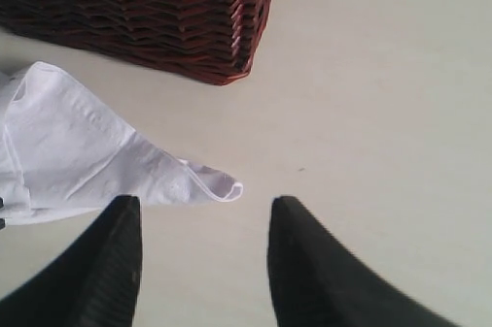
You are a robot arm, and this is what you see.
Input: I need the approach-axis distance from the fingertips to the shirt at pixel (40, 136). Roughly is fine. Spell it out.
Output: twenty-eight centimetres
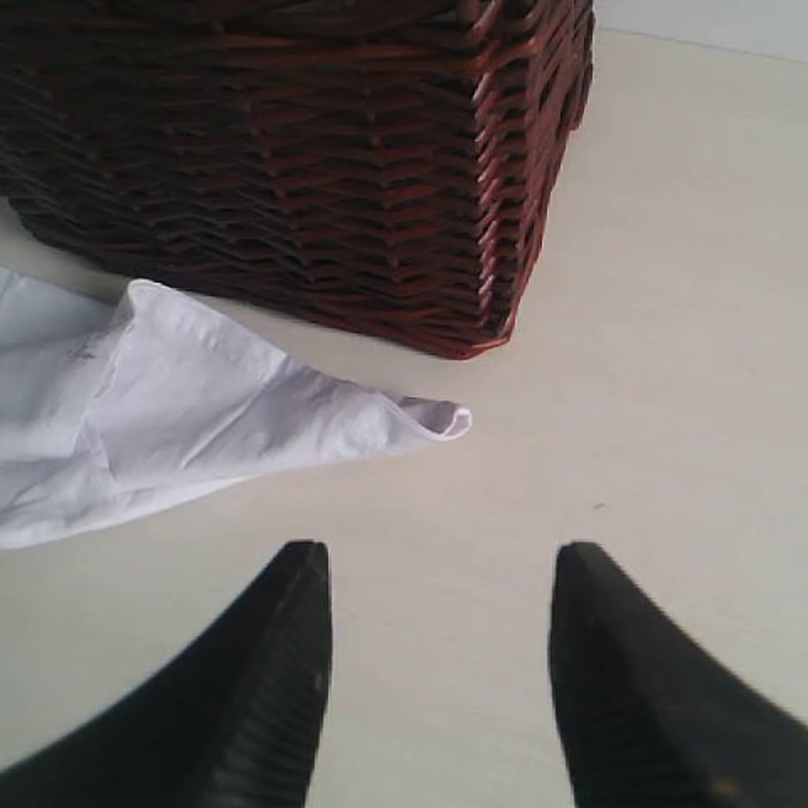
Input: I need the approach-axis distance from the fingertips to the basket at pixel (276, 152). Roughly is fine. Spell it out.
Output: twenty-two centimetres
